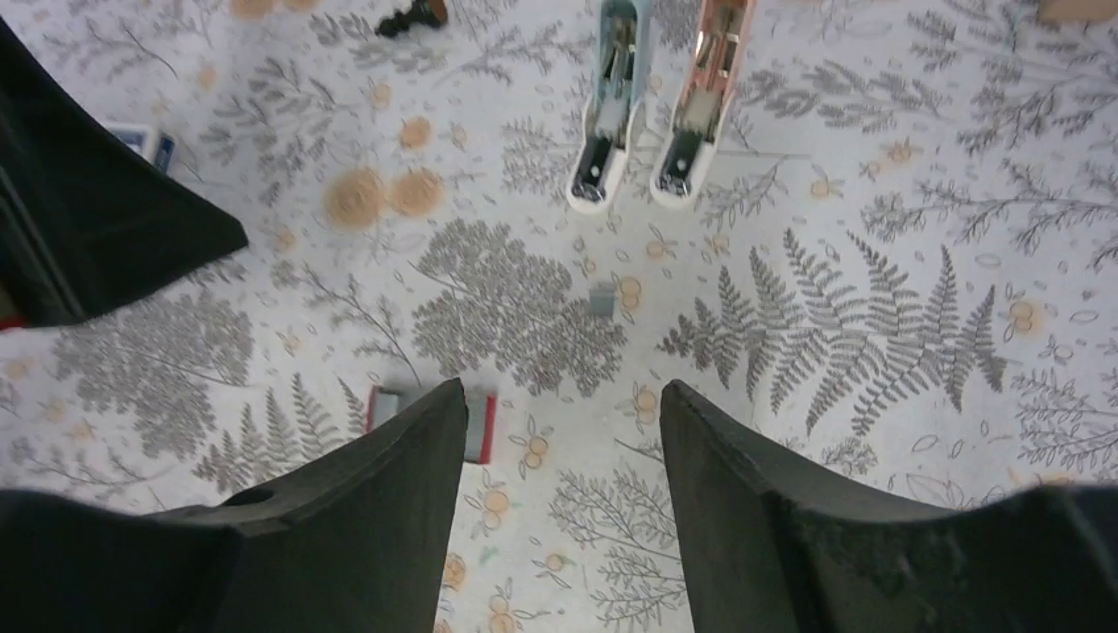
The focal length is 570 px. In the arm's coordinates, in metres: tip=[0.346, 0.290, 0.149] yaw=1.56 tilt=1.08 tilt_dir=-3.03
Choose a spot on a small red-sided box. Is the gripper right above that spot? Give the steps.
Small red-sided box: at (483, 398)
Where the gripper would land: (629, 412)
Error right in the picture: about -0.076 m
Error up in the picture: about 0.007 m
Picture right, in the arm's axes = (cos(yaw), sin(yaw)) = (cos(1.56), sin(1.56)) = (0.011, 1.000)
Picture up, in the arm's axes = (-sin(yaw), cos(yaw)) = (-1.000, 0.011)
Move = error right * picture right + error up * picture up = -0.076 * (0.011, 1.000) + 0.007 * (-1.000, 0.011) = (-0.008, -0.076) m
New position = tip + move = (0.346, 0.290) + (-0.008, -0.076) = (0.338, 0.214) m
Distance to move = sqrt((-0.008)^2 + (-0.076)^2) = 0.076 m
Lined up (within 0.02 m)? 0.076 >= 0.02, so no
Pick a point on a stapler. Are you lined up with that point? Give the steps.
Stapler: at (611, 112)
Where the gripper would land: (629, 412)
Error right in the picture: about -0.003 m
Error up in the picture: about 0.155 m
Picture right, in the arm's axes = (cos(yaw), sin(yaw)) = (cos(1.56), sin(1.56)) = (0.011, 1.000)
Picture up, in the arm's axes = (-sin(yaw), cos(yaw)) = (-1.000, 0.011)
Move = error right * picture right + error up * picture up = -0.003 * (0.011, 1.000) + 0.155 * (-1.000, 0.011) = (-0.155, -0.001) m
New position = tip + move = (0.346, 0.290) + (-0.155, -0.001) = (0.191, 0.289) m
Distance to move = sqrt((-0.155)^2 + (-0.001)^2) = 0.155 m
Lined up (within 0.02 m)? 0.155 >= 0.02, so no
